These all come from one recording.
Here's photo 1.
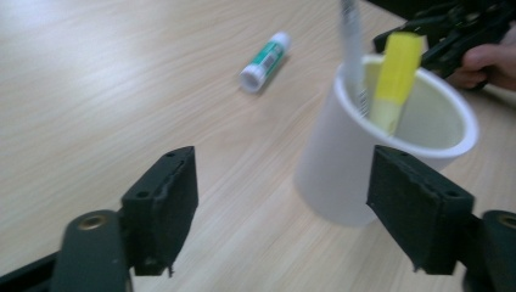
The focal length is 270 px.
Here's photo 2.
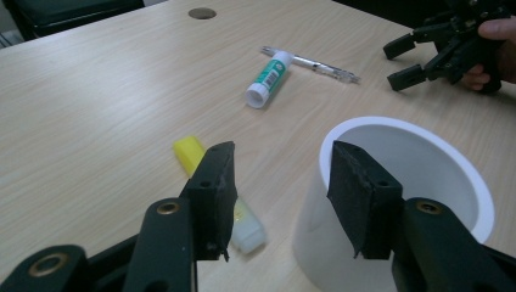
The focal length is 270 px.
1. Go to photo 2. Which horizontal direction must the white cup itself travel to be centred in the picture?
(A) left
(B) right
A
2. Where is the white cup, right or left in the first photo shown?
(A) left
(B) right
B
